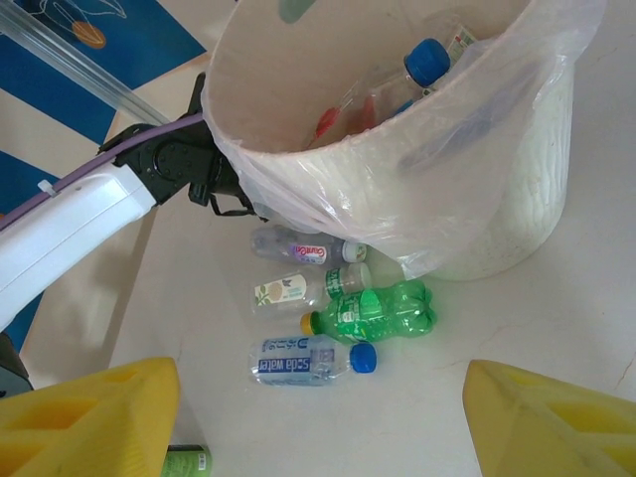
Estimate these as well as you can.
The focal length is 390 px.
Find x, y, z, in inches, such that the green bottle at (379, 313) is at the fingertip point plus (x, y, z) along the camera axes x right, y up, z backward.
(2.6, -1.9, -12.9)

